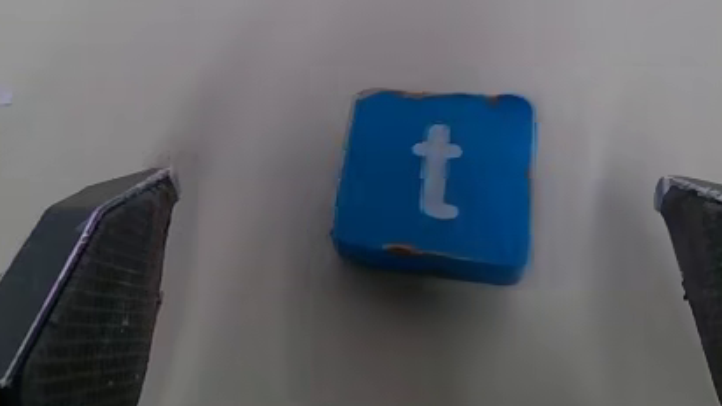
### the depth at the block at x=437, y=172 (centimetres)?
11

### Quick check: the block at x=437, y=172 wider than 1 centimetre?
Yes.

